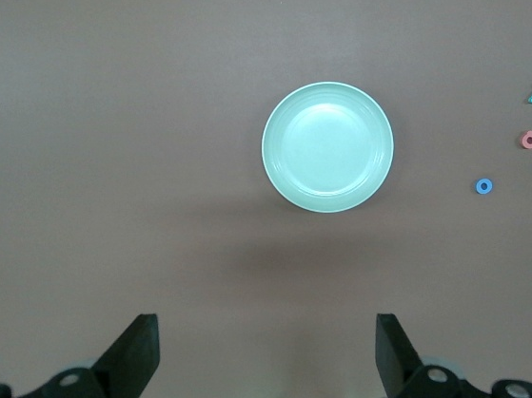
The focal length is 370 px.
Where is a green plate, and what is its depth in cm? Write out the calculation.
Pixel: (327, 149)
Endpoints: (262, 147), (393, 147)
Apparent size = 393 - 262 = 131 px
Actual size ≈ 19.7 cm
Distance from the camera = focal length × actual size / apparent size = 370 × 19.7 / 131 = 55.6 cm
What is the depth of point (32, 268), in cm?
62.4
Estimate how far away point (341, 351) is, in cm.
63.9
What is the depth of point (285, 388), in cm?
65.4
